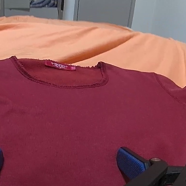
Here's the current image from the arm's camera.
(1) Tell me how far into the scene the orange bedspread at [34, 41] sits, measured from the camera.
Solution: 15.8 inches from the camera.
(2) Which of the point at [12, 105] and the point at [118, 14] is the camera farther from?
Solution: That's the point at [118, 14].
(3) Distance of the dark red long-sleeved shirt at [48, 113] from the lens?
Solution: 7.1 inches or so.
(4) What's the depth to the point at [61, 102]?
Solution: 8.0 inches, roughly.
(5) The point at [45, 95] and the point at [101, 18]: which is further from the camera?
Solution: The point at [101, 18] lies farther out.
